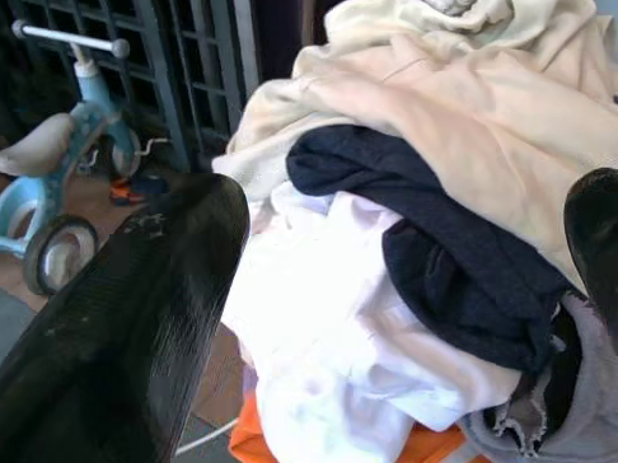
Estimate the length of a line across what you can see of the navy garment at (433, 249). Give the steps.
True size ~ 15.5 cm
Endpoints: (300, 139), (548, 344)
Size in the image = sqrt((548 - 300)**2 + (344 - 139)**2) = 322 px
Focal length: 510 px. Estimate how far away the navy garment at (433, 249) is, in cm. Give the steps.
Distance from the camera = focal length * true size / size in the image = 510 * 15.5 / 322 = 24.5 cm
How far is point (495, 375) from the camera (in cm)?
21.8
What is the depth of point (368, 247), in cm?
23.7
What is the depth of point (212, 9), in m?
1.088
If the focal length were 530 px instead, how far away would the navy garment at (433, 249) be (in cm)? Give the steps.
Distance from the camera = focal length * true size / size in the image = 530 * 15.5 / 322 = 25.5 cm
